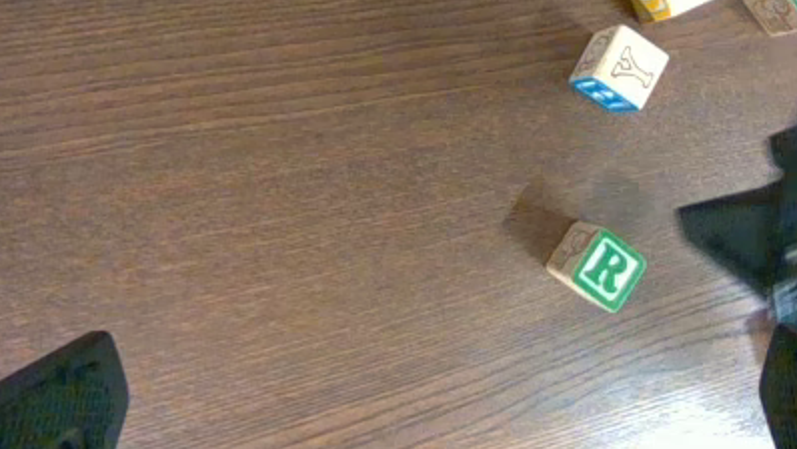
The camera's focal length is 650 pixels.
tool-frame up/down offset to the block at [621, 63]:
down by 3.4 cm
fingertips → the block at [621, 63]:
24.0 cm
